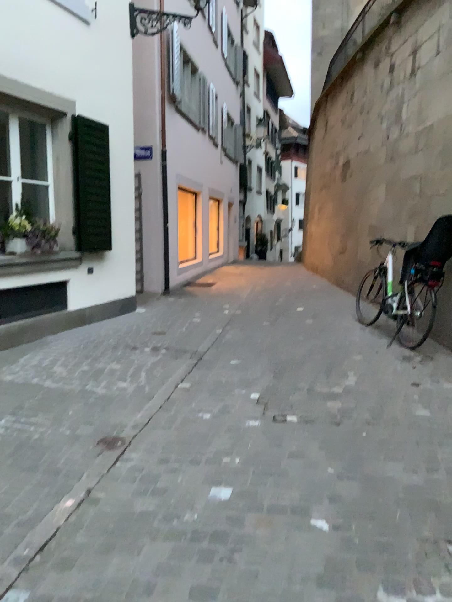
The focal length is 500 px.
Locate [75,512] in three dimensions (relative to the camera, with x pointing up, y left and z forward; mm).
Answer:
(-1010, 692, 2307)

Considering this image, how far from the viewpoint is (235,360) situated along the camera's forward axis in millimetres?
4879

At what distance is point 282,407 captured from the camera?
11.9ft

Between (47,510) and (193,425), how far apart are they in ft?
3.81

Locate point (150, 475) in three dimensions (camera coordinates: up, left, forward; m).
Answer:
(-0.96, 0.39, 2.65)

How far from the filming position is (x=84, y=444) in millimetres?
2998

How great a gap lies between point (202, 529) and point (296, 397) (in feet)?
5.87

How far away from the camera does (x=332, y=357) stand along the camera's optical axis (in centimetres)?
489

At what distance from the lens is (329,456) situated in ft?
9.26

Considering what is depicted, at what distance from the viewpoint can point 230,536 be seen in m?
2.10

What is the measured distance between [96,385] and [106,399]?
13.1 inches

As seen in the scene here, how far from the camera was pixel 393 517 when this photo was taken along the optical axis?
2.21m

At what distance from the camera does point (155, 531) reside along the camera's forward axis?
84.6 inches

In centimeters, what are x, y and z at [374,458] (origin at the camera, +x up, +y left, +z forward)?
(-92, -83, 278)

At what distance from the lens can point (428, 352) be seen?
488 centimetres

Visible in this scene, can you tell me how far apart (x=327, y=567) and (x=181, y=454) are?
118 cm

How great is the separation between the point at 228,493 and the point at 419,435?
4.44 ft
